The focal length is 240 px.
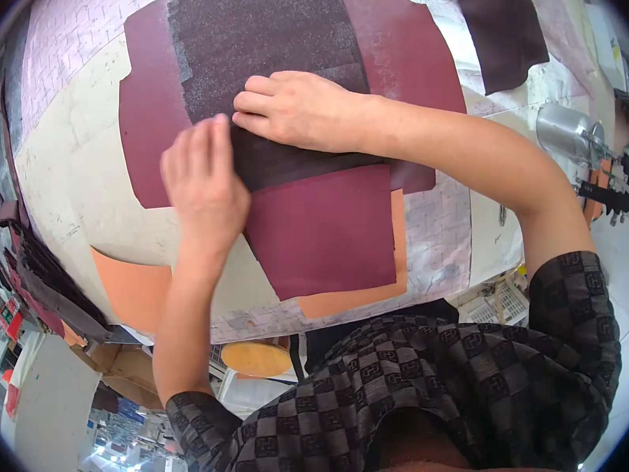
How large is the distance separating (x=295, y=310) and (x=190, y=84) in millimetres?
433

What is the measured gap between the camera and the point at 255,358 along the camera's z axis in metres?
0.80

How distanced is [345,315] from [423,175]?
0.32 metres

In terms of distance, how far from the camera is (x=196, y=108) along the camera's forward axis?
248 mm

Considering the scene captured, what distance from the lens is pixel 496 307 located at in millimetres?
1541

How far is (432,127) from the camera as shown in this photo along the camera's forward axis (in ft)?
0.63

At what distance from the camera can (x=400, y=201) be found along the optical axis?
1.162 feet

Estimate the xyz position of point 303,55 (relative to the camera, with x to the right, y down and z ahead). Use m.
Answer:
(-0.012, -0.214, 0.227)

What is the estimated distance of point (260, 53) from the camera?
221 millimetres

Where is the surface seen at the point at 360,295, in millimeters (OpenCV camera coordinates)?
(108, 138, 546)

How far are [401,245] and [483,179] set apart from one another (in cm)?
22.6

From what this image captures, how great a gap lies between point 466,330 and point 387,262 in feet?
0.65

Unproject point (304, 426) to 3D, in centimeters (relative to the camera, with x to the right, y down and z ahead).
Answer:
(-1.0, 19.4, 18.9)

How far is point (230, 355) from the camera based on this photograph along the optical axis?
2.693ft

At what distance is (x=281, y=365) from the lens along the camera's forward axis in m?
0.87

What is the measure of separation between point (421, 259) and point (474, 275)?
18.2cm

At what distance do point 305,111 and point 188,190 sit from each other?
14.8 cm

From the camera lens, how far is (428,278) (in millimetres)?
446
